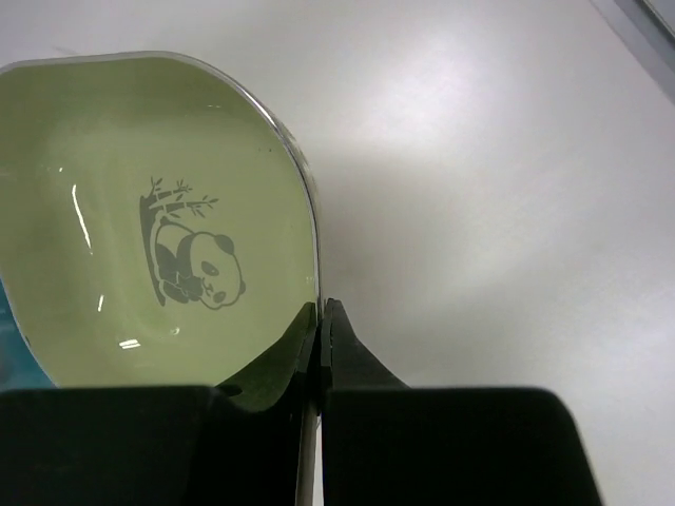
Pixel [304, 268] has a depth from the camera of 16.5 cm.
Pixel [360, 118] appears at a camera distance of 25.5 cm.
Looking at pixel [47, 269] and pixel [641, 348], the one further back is pixel [641, 348].
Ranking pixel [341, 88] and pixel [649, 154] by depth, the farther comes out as pixel [341, 88].
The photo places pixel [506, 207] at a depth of 23.6 cm.
